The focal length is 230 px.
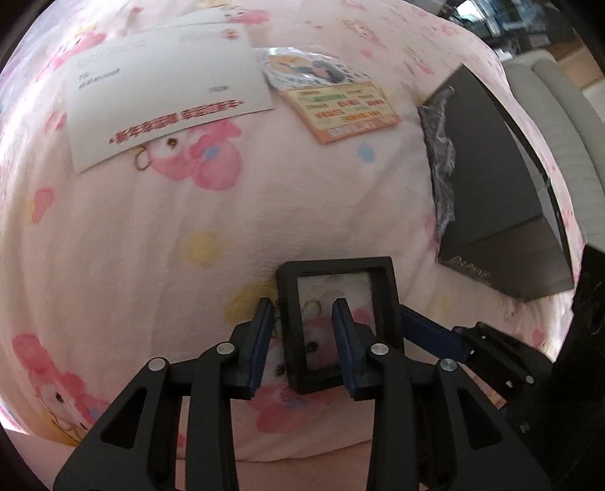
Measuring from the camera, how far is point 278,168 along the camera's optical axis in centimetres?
13.0

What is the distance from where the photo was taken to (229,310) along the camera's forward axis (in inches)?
4.15

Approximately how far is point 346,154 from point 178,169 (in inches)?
4.33

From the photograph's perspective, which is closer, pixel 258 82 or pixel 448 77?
pixel 258 82

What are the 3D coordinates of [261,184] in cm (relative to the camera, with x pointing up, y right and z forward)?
(3.4, -2.2, 12.4)

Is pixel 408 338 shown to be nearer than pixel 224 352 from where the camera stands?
No

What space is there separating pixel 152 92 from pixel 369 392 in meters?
0.19

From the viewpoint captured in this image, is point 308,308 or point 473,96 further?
point 473,96

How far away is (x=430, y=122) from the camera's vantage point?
22.5cm

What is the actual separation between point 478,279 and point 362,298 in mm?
169

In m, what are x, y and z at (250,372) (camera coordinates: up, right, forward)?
(-0.043, -0.017, 0.070)

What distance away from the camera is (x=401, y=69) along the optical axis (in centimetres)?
24.8

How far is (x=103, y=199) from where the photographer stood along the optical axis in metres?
0.09

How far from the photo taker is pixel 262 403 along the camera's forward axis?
0.10 metres

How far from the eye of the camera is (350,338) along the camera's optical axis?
0.09 meters

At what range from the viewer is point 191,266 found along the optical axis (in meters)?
0.10

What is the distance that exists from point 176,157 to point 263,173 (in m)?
0.05

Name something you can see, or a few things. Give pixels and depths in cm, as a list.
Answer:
- pink cartoon-print blanket (151, 234): 9.7 cm
- round-edged picture sticker (306, 70): 16.2 cm
- orange printed card (340, 109): 16.1 cm
- white envelope (163, 98): 10.3 cm
